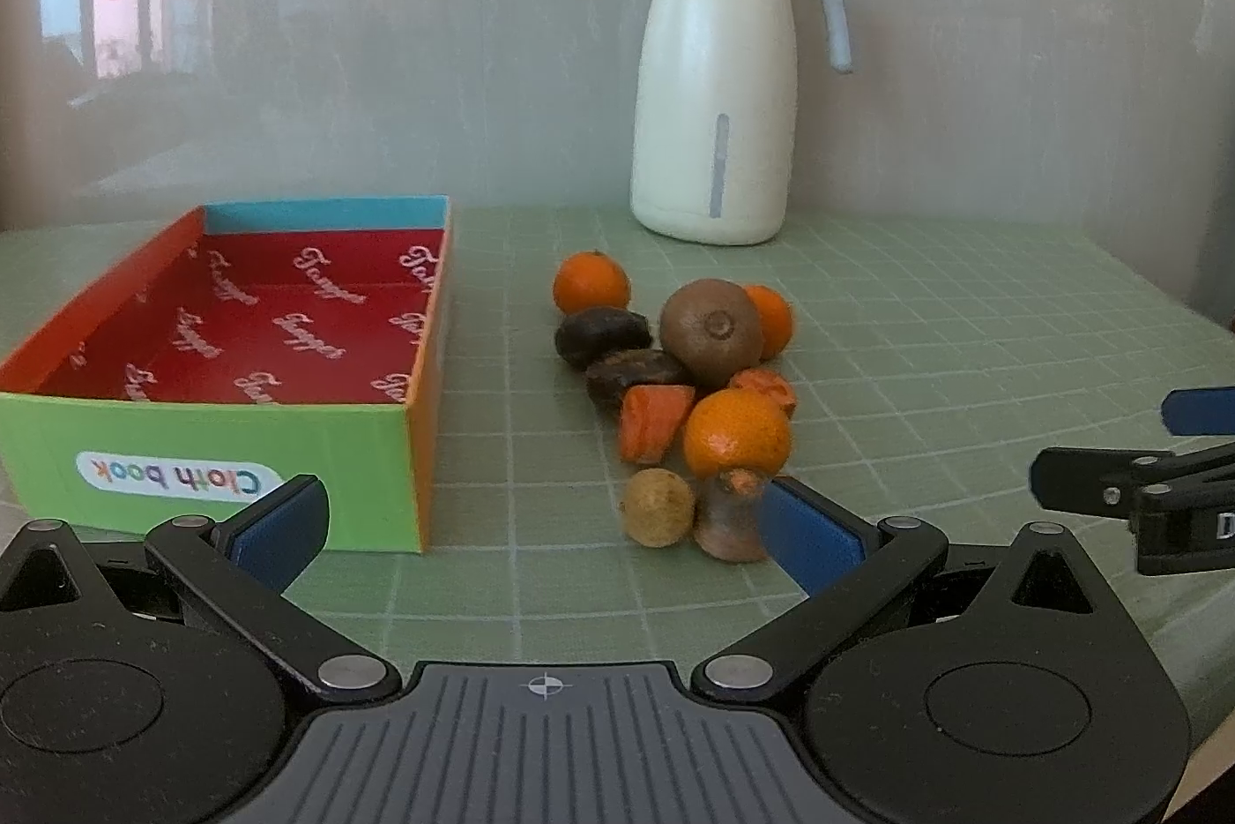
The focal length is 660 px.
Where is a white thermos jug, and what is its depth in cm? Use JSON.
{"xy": [716, 85], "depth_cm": 44.5}
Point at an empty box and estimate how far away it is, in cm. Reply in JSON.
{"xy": [212, 464], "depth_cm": 18.0}
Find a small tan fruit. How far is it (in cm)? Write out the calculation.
Pixel: (656, 505)
Endpoints: (619, 508), (696, 508)
Span in pixels = 696 - 619 = 77 px
Real span ≈ 2.5 cm
Distance from the camera = focal length × real span / span in pixels = 660 × 2.5 / 77 = 21.4 cm
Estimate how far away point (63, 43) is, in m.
0.503
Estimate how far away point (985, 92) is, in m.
0.565
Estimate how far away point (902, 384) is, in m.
0.309
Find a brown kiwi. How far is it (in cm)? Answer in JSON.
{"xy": [710, 331], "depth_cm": 26.9}
